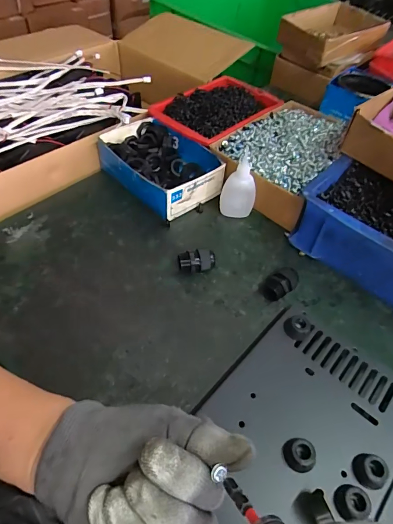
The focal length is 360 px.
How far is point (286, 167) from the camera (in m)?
0.503
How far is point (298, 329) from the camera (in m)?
0.358
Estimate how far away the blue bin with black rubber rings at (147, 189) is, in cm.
51.3
